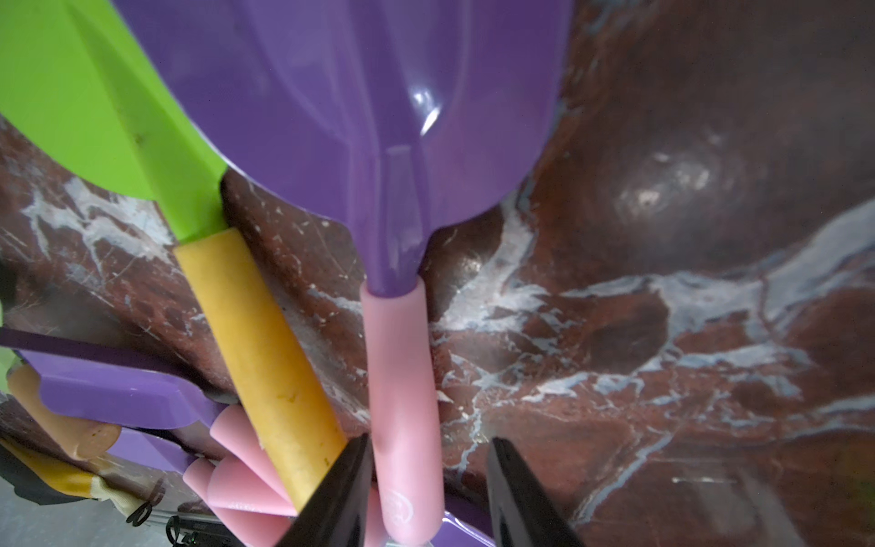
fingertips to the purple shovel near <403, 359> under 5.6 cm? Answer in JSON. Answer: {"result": true}
